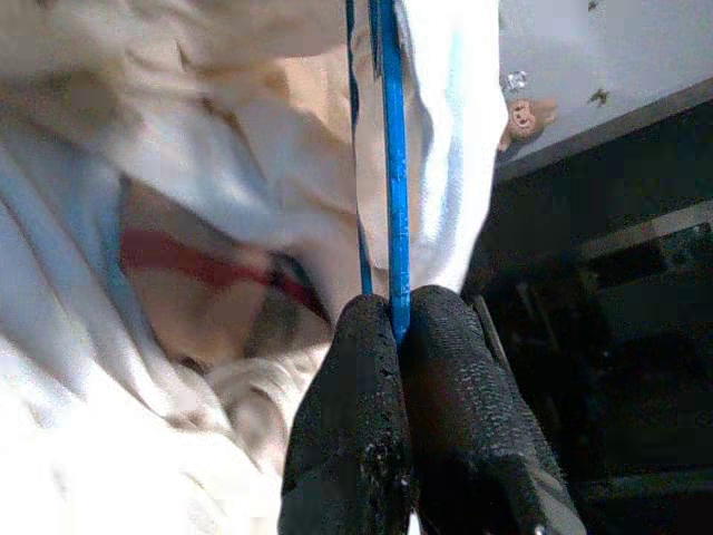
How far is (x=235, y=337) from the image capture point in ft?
0.614

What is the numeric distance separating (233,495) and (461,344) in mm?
137

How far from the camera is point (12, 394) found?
12.5 cm

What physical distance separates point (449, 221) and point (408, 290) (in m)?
0.025

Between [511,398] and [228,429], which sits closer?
[511,398]

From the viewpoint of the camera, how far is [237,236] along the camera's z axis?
18.8cm

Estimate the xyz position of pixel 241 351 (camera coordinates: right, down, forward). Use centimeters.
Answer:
(-4.8, 3.8, 18.8)

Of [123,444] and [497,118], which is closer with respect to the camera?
[497,118]

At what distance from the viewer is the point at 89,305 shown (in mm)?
156

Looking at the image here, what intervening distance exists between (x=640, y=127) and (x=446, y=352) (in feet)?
4.016

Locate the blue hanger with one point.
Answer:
(392, 167)

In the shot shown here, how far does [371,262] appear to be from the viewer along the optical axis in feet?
0.410

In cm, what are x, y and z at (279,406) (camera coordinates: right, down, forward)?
(-3.2, 6.1, 18.7)

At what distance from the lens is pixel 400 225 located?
0.084 metres

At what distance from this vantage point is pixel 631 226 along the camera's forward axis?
1.089m

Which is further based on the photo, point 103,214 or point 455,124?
point 103,214

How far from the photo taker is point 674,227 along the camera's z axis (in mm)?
1104

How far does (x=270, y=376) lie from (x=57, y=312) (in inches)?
3.21
